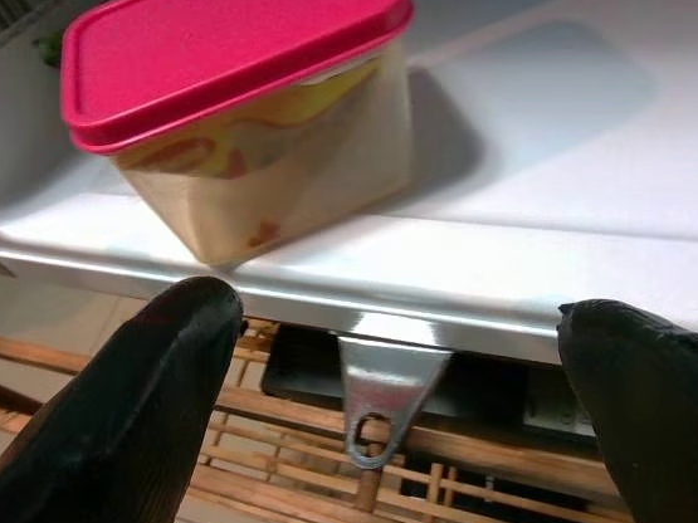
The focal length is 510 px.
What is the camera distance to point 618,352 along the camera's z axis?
81mm

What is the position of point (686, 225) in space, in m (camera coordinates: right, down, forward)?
(0.098, -0.010, 0.145)

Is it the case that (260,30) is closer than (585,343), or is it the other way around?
(585,343)

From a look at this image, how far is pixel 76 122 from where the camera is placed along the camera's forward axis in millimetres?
124

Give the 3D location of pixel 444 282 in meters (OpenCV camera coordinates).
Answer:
(0.029, 0.006, 0.154)

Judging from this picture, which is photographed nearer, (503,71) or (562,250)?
(562,250)

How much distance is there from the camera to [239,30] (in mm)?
127

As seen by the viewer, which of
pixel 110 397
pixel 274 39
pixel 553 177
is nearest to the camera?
pixel 110 397

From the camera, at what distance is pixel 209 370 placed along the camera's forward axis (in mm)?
86

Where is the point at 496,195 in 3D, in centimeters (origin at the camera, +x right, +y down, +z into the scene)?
(4.8, -2.2, 16.6)

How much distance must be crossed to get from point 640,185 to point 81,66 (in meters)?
0.167

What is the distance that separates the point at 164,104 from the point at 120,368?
2.99 inches

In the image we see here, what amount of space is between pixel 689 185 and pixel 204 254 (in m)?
0.151

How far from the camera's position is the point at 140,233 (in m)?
0.196

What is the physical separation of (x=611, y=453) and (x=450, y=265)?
0.264 feet

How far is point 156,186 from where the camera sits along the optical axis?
0.458 feet

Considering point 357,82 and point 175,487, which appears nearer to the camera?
point 175,487

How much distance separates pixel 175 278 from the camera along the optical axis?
0.184 m

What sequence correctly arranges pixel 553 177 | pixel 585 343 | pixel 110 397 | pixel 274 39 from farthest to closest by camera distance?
pixel 553 177, pixel 274 39, pixel 585 343, pixel 110 397

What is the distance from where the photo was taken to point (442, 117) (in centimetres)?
19.2

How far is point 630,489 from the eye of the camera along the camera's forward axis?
78mm

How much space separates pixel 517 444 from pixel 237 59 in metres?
0.144

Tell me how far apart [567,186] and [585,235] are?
0.020m
